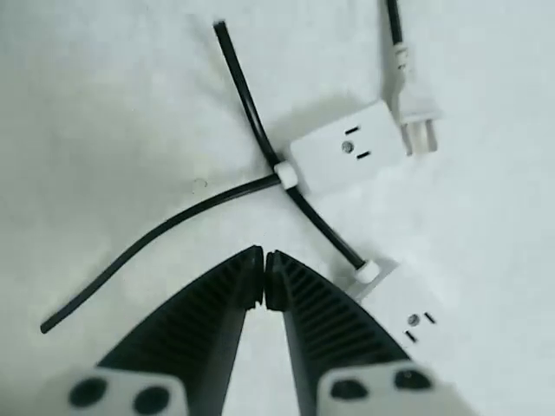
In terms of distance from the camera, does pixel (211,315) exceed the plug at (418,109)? no
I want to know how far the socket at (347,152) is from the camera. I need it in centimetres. It's roughly 17.8 centimetres from the lens.
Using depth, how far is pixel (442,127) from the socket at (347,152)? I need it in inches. Estimated: 2.4 inches.
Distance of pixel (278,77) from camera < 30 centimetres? yes
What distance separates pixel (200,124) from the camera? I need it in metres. Close to 0.190 metres.
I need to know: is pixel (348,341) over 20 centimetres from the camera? no
